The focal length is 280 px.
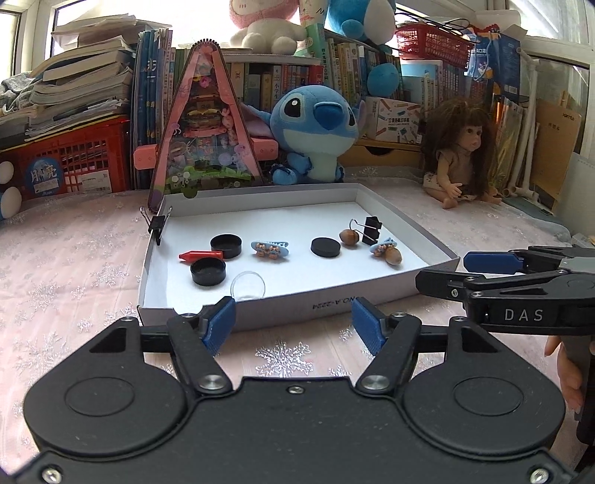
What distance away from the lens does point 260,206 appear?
397 mm

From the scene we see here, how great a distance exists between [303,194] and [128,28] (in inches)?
17.83

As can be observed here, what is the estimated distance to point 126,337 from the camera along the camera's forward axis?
0.08 meters

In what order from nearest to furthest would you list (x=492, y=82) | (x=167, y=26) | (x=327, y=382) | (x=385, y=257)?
(x=327, y=382) → (x=385, y=257) → (x=167, y=26) → (x=492, y=82)

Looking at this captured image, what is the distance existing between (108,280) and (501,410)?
11.85 inches

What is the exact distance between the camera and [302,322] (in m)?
0.21

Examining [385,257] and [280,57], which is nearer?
[385,257]

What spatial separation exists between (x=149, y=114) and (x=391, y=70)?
48.6cm

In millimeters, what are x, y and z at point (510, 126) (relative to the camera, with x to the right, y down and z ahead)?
(619, -312, 579)

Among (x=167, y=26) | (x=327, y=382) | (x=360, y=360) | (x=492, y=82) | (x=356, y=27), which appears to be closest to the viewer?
(x=327, y=382)

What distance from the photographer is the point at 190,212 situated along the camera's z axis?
36.4 cm

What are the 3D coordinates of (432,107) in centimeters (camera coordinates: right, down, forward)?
(32.6, -30.3, 55.5)

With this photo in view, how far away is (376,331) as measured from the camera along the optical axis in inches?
4.04

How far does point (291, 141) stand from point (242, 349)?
1.050 feet

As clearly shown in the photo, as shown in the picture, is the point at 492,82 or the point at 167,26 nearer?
the point at 167,26

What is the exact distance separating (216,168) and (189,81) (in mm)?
135

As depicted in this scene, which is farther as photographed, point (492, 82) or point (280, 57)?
point (492, 82)

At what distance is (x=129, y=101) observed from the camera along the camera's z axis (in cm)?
37.7

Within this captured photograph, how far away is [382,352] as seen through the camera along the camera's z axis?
7.4 cm

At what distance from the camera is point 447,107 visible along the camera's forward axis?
456 mm

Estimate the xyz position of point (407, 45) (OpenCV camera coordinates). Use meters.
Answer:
(0.295, -0.500, 0.566)

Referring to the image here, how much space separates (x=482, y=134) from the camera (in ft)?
1.57

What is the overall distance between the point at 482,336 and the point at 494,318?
1.70 inches
